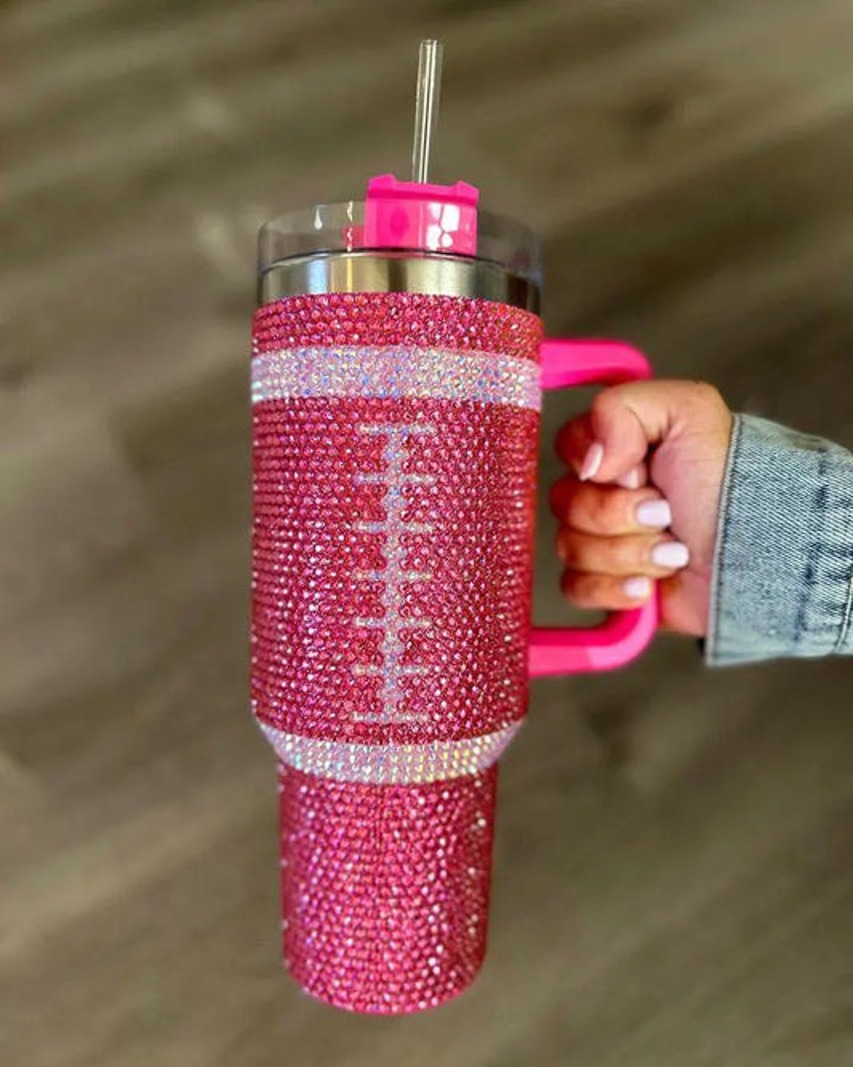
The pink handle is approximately 51 millimetres in width.
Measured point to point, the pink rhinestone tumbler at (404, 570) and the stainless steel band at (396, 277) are 98 millimetres apart.
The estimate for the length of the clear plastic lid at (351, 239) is 96 millimetres.
